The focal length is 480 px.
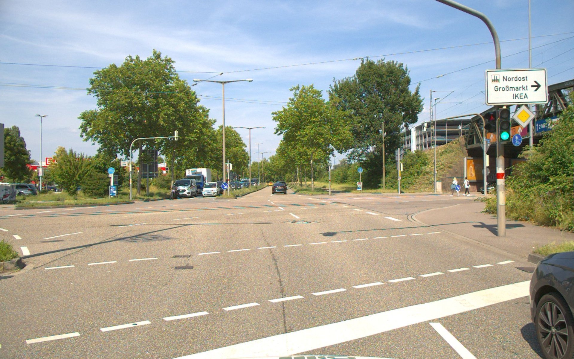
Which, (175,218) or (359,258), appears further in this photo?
(175,218)

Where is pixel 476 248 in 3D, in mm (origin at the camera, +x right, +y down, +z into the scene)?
(4017, 1486, 10485)

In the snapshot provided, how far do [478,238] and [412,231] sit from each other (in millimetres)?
2062

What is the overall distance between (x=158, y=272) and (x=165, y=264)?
31.1 inches

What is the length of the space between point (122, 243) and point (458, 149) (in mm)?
54929

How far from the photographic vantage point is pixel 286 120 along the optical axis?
58.8 metres

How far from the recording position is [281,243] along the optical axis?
11226 millimetres

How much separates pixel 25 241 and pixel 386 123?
5903 cm

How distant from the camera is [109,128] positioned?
143ft

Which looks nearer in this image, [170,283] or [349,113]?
[170,283]

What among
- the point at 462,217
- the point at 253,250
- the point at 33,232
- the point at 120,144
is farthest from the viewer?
the point at 120,144

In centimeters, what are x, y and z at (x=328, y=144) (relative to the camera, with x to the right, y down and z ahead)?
(464, -387, 6042)

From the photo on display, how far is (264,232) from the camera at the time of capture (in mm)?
13457

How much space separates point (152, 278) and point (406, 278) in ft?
12.6

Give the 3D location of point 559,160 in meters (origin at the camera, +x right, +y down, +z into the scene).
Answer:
(9.08, -0.52, 16.38)

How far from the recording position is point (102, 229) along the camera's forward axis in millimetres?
14629

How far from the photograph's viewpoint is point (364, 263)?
863 centimetres

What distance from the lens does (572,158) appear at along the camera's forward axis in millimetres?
15705

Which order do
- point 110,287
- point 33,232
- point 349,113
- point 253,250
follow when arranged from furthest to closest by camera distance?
point 349,113 > point 33,232 > point 253,250 > point 110,287

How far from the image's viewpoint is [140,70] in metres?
45.4

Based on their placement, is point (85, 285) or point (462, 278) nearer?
point (85, 285)

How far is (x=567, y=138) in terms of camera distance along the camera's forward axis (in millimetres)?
16328

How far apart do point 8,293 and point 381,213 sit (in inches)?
647
